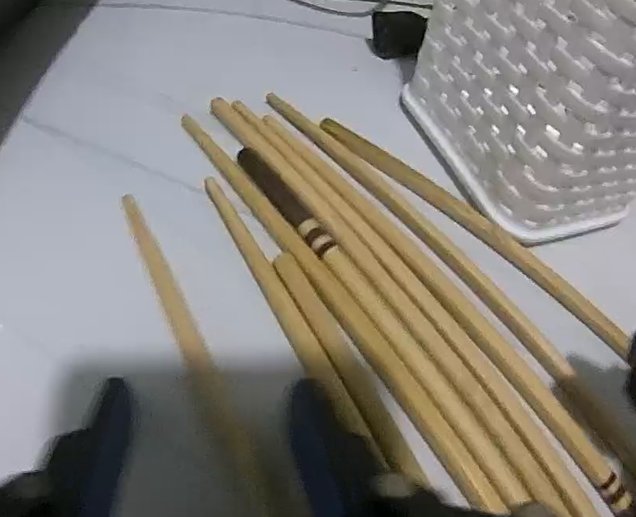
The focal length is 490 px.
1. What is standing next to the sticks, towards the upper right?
A white woven-pattern basket
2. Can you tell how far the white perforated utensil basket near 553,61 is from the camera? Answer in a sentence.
That's 5.4 inches.
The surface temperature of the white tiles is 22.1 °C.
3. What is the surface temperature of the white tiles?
22.1 °C
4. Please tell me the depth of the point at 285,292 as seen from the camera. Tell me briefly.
Estimated at 5.9 inches.
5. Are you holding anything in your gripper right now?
Nothing that I can clearly see
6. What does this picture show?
Several light wooden sticks lie on a white tiled surface beside a white woven-pattern basket, with dark gripper fingers at the bottom edge.
